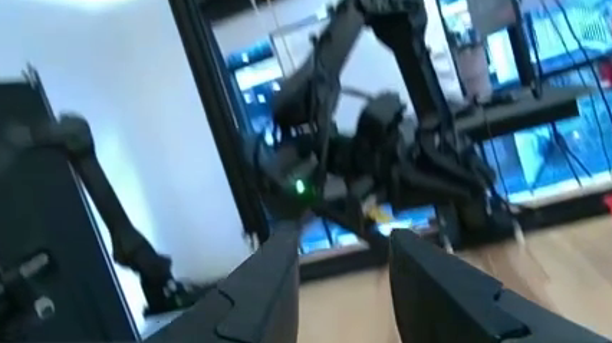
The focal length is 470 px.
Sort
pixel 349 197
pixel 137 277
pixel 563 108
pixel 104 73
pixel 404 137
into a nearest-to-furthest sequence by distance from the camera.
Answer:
pixel 349 197 < pixel 404 137 < pixel 137 277 < pixel 563 108 < pixel 104 73

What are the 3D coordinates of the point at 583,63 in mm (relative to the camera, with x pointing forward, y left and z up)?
(3338, -2013, 780)

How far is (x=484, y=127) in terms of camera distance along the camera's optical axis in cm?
108.6

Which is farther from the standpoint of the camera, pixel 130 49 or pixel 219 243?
pixel 219 243

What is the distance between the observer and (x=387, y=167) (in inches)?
19.78

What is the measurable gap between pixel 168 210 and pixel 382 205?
3368 millimetres

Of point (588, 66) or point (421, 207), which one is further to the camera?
point (588, 66)

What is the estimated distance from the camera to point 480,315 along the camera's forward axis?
66 millimetres

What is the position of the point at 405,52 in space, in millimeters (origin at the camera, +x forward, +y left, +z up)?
(691, -148, 177)

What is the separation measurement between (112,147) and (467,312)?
3528mm

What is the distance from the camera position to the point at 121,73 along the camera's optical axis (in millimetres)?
3288

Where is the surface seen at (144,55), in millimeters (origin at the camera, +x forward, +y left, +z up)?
(3349, 1166, 839)

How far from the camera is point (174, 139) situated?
3.523 metres

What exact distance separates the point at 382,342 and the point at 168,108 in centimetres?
319.5

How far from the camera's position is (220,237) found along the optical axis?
380.6 centimetres

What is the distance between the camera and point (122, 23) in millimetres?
3259

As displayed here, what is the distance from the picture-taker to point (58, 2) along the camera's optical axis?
2863 millimetres

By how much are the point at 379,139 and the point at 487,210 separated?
33.6 centimetres

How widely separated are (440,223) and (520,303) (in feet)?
2.530

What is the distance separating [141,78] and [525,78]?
2674 mm

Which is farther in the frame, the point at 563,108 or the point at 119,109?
the point at 119,109

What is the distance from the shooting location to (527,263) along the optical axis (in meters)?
0.624

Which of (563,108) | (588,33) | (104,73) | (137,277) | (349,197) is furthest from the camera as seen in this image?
(588,33)
